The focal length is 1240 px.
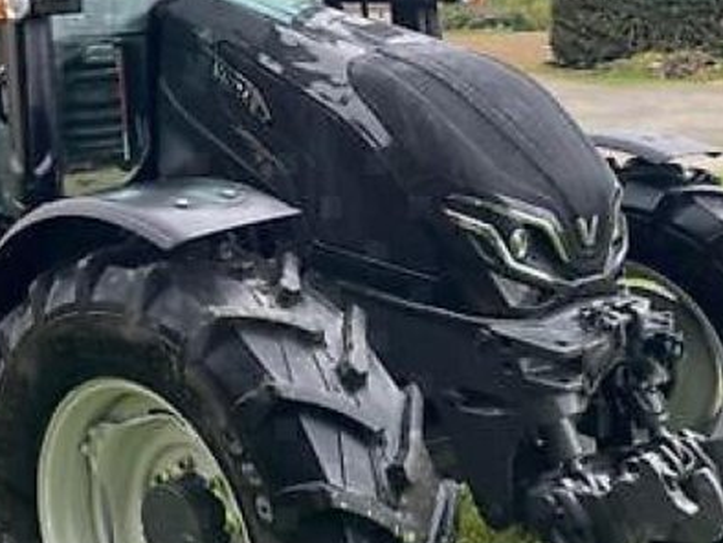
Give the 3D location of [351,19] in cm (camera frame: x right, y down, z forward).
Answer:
(-2, -63, 310)

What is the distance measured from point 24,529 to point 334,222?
0.96 metres

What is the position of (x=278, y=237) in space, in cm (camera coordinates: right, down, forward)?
(-18, -7, 275)

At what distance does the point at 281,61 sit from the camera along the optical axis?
111 inches

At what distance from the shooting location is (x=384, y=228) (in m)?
2.69

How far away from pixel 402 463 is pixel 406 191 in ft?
2.12

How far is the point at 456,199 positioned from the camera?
2597 mm

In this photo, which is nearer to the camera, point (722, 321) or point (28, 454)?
point (28, 454)

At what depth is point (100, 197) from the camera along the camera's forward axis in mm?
2647

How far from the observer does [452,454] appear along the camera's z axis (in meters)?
2.65

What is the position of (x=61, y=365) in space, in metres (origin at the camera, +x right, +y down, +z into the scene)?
(-0.61, 0.19, 2.53)

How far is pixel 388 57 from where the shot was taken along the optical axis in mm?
2790

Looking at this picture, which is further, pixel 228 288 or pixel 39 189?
pixel 39 189

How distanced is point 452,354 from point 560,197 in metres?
0.42

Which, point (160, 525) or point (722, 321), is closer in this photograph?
point (160, 525)

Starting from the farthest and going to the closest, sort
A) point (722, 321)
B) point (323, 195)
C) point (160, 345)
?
point (722, 321), point (323, 195), point (160, 345)

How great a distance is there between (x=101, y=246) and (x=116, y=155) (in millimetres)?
506

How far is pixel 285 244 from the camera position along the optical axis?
2750mm

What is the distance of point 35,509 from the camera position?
8.92 feet

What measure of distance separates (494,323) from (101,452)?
2.95 feet

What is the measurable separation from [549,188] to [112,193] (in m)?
0.95

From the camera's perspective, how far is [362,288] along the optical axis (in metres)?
2.75

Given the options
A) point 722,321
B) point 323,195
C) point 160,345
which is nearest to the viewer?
point 160,345
